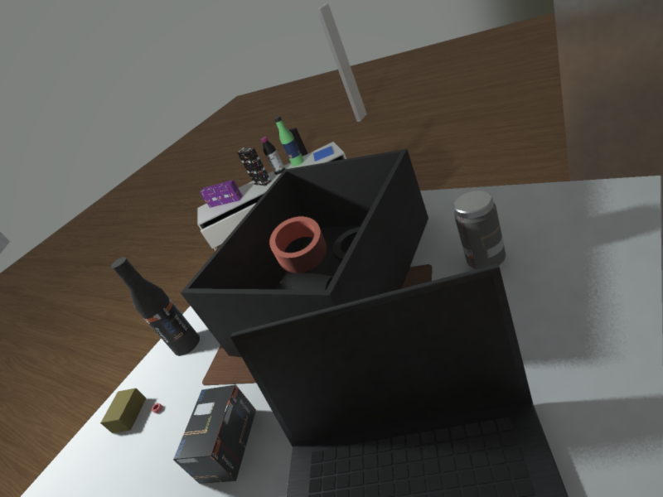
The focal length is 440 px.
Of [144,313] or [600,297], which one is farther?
[144,313]

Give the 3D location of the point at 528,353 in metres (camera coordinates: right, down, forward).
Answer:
(0.274, 0.146, 0.616)

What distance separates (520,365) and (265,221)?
58.6cm

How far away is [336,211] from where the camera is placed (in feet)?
3.39

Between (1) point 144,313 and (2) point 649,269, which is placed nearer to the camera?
(2) point 649,269

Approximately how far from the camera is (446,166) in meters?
2.64

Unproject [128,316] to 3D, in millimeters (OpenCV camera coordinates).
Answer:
(-1218, 406, 2664)

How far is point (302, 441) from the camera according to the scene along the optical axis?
2.036 ft

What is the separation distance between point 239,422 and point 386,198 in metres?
0.43

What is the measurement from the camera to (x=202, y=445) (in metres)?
0.61

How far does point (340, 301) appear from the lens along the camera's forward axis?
2.043ft

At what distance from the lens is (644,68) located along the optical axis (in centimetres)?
126.9

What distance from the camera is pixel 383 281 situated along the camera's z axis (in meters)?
0.75

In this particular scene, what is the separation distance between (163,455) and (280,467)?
0.22 meters

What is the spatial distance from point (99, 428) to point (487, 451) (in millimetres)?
693

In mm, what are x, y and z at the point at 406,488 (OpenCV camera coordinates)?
(88, 283, 522)

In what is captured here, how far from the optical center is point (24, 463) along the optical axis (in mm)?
1978

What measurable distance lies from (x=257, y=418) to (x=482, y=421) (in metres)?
0.35

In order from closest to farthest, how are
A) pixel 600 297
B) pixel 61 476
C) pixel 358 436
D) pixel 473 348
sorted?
pixel 473 348
pixel 358 436
pixel 600 297
pixel 61 476

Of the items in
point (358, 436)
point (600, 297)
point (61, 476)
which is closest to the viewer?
point (358, 436)

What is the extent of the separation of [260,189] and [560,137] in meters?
1.66

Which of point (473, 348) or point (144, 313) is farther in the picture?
point (144, 313)

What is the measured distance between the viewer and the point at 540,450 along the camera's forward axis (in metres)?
0.50
